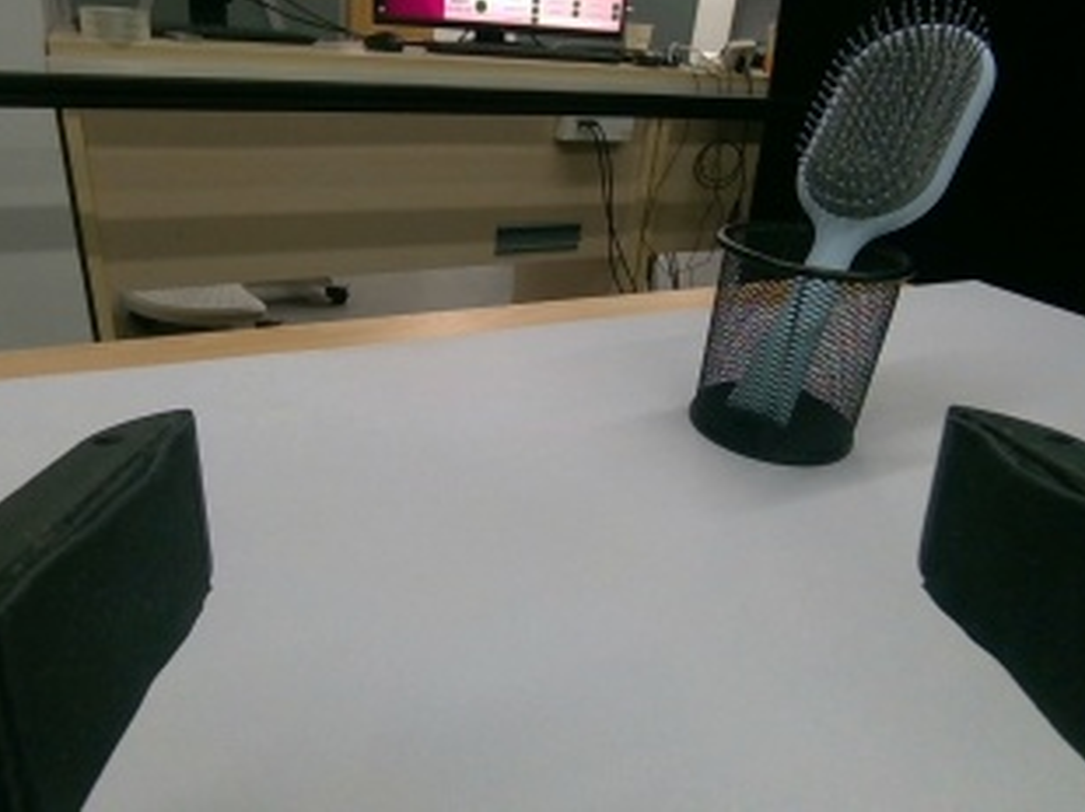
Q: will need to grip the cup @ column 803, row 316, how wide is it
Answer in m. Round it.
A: Probably around 0.08 meters.
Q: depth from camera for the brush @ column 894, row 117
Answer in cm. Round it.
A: I'd estimate 36 centimeters.
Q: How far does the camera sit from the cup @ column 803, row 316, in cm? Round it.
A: About 33 centimeters.
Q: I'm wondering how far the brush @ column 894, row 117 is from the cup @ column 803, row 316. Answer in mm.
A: 115 millimeters
